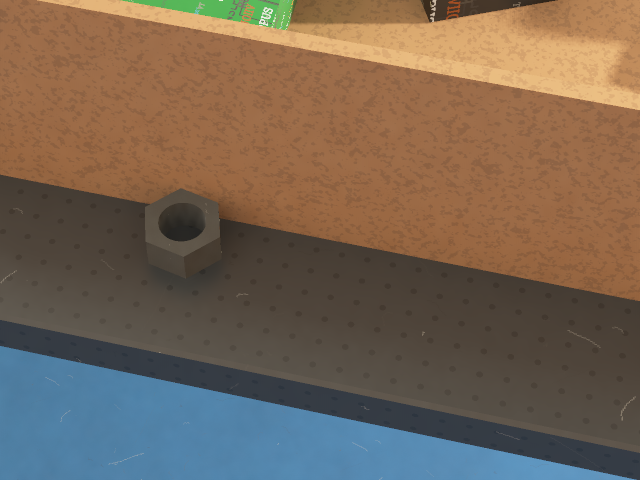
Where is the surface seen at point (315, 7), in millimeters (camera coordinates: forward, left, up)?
(705, 2, 117)

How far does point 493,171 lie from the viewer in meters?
0.562

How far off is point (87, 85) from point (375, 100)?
0.122 m

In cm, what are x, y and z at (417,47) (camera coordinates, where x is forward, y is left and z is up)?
(69.1, -4.8, 9.5)

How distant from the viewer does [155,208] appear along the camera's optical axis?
0.613 metres

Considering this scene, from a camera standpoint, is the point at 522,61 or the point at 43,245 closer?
the point at 43,245

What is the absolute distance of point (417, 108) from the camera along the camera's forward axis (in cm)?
54.2

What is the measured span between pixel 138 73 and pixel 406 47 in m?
0.174

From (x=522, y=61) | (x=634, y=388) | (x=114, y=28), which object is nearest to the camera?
(x=114, y=28)

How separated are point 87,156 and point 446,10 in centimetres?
19.8

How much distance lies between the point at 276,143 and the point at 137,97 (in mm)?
60

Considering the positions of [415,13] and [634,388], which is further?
[415,13]

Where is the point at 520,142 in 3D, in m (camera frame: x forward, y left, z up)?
(0.544, -0.078, 0.038)

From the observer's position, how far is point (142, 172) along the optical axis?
617 mm

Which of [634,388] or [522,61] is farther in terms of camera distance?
[522,61]

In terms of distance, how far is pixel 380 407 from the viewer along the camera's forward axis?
58.8 centimetres

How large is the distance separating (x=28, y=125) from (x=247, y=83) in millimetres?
113

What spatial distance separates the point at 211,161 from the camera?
599 millimetres

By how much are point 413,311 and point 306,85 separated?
0.385 ft

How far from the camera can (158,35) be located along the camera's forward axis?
542 mm

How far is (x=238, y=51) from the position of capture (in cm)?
53.9

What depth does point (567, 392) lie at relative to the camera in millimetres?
583

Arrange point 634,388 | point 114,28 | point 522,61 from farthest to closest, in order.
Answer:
point 522,61 → point 634,388 → point 114,28
